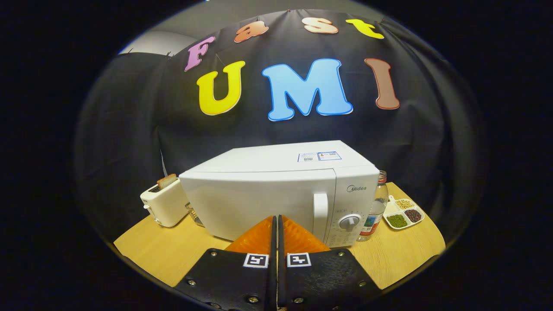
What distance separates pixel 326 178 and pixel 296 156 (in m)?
0.122

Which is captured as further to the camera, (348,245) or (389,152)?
(389,152)

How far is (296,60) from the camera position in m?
0.472

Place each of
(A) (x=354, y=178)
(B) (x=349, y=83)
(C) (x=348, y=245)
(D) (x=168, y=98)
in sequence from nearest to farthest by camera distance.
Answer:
(A) (x=354, y=178) → (C) (x=348, y=245) → (B) (x=349, y=83) → (D) (x=168, y=98)

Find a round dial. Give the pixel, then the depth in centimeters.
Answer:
(349, 222), 20.7 centimeters

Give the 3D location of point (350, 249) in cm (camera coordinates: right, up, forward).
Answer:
(17.3, -25.1, 25.2)

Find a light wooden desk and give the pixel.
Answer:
[164, 252]

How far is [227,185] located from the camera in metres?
0.228

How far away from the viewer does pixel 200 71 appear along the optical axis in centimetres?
59.0

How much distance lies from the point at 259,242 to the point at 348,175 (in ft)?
0.507

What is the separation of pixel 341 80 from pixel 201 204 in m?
0.679

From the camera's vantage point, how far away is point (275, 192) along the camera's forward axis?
0.213 m

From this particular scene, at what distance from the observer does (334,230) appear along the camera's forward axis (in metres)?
0.228

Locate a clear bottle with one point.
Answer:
[375, 209]

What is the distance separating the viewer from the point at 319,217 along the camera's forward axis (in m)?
0.192

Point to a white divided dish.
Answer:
(404,214)

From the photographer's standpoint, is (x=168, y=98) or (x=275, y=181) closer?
(x=275, y=181)

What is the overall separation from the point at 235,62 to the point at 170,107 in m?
0.553

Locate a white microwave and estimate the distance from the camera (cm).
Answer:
(281, 194), 21.2 cm

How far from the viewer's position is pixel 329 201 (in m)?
0.204

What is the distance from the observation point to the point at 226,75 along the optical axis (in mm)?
569

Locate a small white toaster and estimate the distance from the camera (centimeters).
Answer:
[163,205], 35.3 centimeters

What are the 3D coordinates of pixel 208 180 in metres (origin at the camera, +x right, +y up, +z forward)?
(-0.133, -0.042, 0.238)
